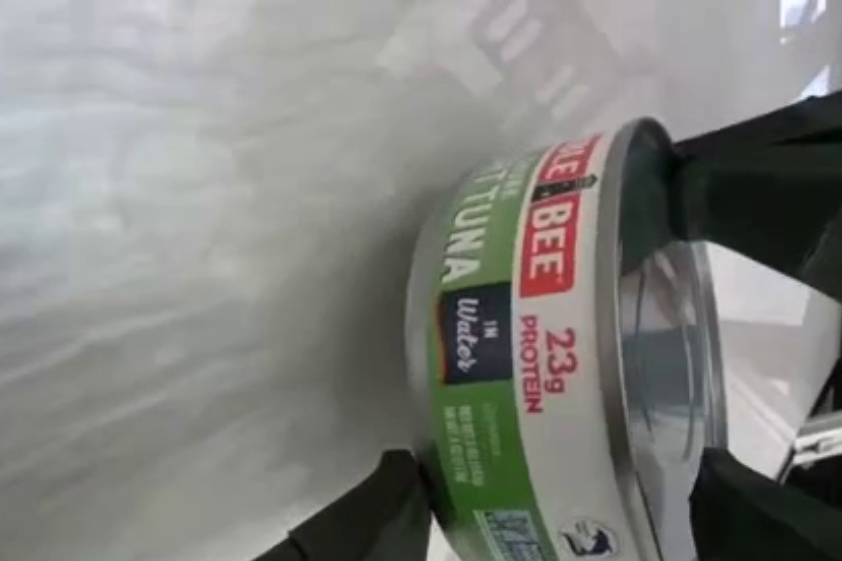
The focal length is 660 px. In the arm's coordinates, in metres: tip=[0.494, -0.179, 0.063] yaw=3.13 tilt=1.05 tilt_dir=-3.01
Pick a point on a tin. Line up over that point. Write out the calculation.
Tin: at (554, 387)
Where the gripper would land: (559, 486)
Gap right in the picture ≈ -0.014 m
Gap up in the picture ≈ 0.021 m
Picture right, in the arm's axes = (cos(yaw), sin(yaw)) = (cos(3.13), sin(3.13)) = (-1.000, 0.012)
Picture up, in the arm's axes = (-sin(yaw), cos(yaw)) = (-0.012, -1.000)
Move = gap right × picture right + gap up × picture up = -0.014 × (-1.000, 0.012) + 0.021 × (-0.012, -1.000) = (0.014, -0.021) m
New position = tip + move = (0.494, -0.179) + (0.014, -0.021) = (0.508, -0.200) m
Length of the move = √(0.014² + (-0.021)²) = 0.025 m
Lined up already (within 0.02 m)? 0.025 ≥ 0.02, so no
